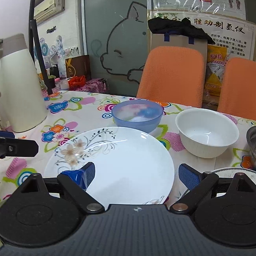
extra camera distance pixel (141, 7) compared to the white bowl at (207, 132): 29.8 inches
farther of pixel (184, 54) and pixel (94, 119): pixel (184, 54)
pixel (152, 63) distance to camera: 31.2 inches
